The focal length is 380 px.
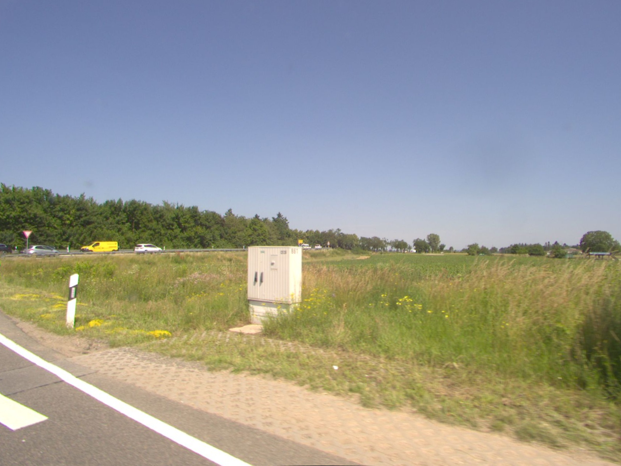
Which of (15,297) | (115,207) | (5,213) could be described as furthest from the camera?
(115,207)

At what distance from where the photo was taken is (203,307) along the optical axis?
26.8ft

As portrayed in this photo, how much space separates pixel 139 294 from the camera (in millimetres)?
11382

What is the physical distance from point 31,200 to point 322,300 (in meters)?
70.2

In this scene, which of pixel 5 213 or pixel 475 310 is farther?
pixel 5 213

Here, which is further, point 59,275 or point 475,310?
point 59,275

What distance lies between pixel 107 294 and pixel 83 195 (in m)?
69.6

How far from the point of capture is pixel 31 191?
62217 mm

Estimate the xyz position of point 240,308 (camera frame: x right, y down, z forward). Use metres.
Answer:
(-1.43, 1.50, 7.93)

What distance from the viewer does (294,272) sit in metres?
7.50

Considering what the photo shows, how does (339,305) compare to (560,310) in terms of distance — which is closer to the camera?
(560,310)

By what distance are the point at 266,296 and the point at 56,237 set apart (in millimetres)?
68777

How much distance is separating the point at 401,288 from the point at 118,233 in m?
73.8

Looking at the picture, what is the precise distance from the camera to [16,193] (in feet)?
198

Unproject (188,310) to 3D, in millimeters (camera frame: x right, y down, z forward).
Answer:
(-2513, 1548, 7932)

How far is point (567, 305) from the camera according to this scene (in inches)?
177

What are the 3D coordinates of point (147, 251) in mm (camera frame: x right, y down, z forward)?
(-24869, 2803, 59166)

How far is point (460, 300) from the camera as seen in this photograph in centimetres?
733

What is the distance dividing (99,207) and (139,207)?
7.42 m

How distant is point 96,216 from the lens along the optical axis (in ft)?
231

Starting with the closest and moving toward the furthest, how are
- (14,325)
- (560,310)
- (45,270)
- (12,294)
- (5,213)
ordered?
(560,310), (14,325), (12,294), (45,270), (5,213)

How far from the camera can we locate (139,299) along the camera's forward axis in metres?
11.2

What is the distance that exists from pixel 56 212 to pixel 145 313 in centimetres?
6964
